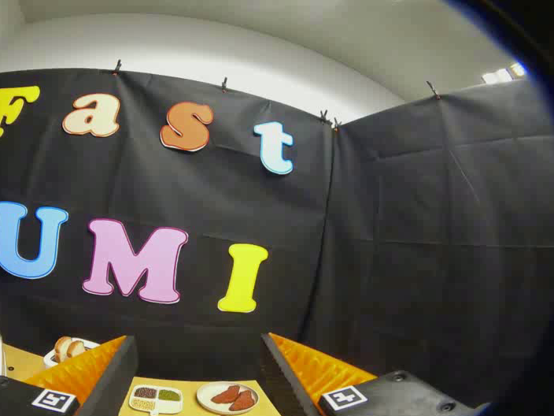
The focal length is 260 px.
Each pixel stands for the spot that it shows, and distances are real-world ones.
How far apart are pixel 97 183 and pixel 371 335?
3.852 ft

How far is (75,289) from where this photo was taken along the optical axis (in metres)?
0.63

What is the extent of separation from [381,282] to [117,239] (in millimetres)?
961

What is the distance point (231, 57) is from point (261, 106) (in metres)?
0.52

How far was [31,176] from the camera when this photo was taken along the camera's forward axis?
0.58 metres

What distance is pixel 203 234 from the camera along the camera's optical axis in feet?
2.93

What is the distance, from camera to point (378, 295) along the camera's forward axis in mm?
823

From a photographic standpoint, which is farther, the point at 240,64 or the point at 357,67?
the point at 357,67

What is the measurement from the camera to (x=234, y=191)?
3.270ft

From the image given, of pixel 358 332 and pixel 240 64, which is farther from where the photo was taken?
pixel 240 64

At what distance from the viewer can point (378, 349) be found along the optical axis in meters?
0.70

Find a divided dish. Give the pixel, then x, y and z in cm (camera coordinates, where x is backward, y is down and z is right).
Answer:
(156, 399), at (-47.2, 63.8, -29.2)

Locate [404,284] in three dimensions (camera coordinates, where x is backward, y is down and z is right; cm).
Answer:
(-76.1, 27.3, 46.4)

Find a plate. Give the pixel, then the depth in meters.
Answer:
(227, 398), 0.558 meters

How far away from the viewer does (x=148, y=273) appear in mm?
769

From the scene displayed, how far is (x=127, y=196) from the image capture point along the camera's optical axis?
783mm

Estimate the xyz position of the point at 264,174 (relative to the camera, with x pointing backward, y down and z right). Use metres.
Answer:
(-1.092, -0.163, -0.049)

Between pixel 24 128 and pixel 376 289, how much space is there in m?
1.53

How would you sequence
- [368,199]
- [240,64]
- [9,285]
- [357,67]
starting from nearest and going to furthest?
1. [9,285]
2. [368,199]
3. [240,64]
4. [357,67]
